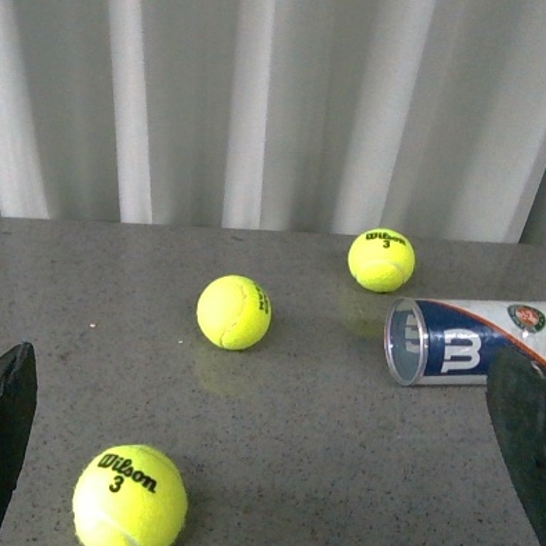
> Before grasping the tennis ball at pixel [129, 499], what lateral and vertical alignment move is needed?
52 mm to the left; 205 mm down
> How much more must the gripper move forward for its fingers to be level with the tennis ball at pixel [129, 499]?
about 120 mm
